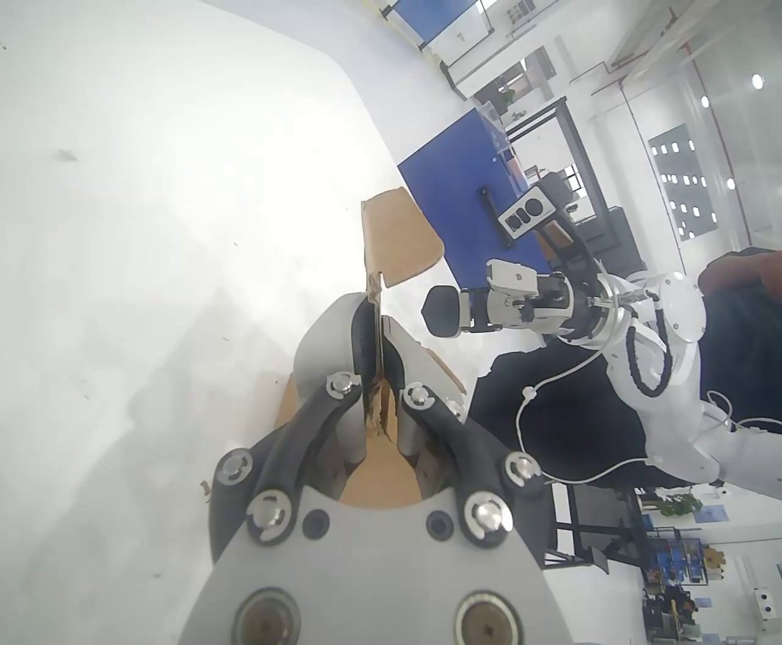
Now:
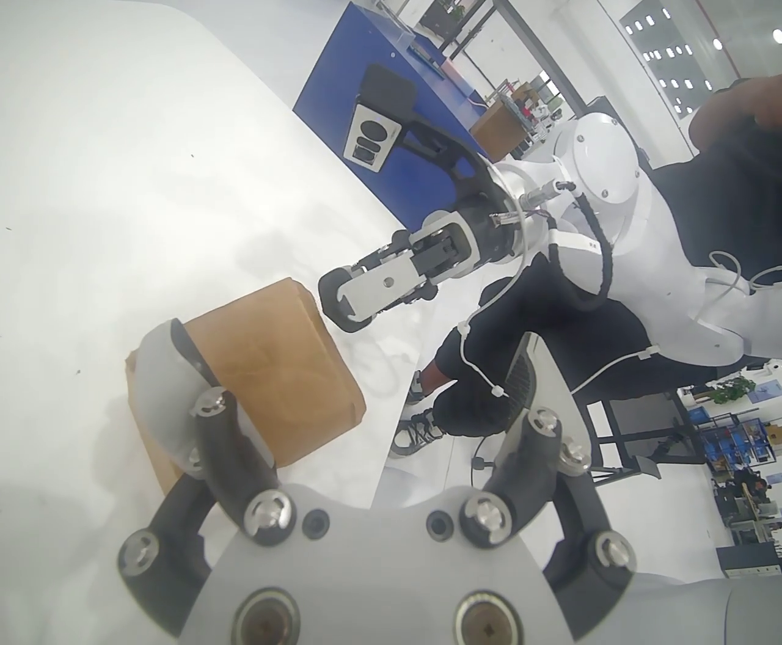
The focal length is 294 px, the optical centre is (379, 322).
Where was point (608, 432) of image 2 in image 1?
[567, 519]
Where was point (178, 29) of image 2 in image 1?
[336, 84]
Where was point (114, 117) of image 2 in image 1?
[298, 162]
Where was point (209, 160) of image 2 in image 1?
[354, 216]
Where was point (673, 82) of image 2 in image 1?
[682, 206]
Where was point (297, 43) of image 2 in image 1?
[368, 84]
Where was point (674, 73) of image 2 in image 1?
[685, 199]
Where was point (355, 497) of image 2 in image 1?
hidden
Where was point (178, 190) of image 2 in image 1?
[335, 239]
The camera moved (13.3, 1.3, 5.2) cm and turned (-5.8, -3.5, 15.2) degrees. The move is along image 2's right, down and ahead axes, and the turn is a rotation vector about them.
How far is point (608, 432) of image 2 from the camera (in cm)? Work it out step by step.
In image 1: (567, 519)
Lens distortion: too large to triangulate
Depth by eye ≈ 147.6 cm
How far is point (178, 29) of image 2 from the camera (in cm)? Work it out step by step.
In image 1: (336, 84)
Lens distortion: too large to triangulate
Depth by eye ≈ 36.2 cm
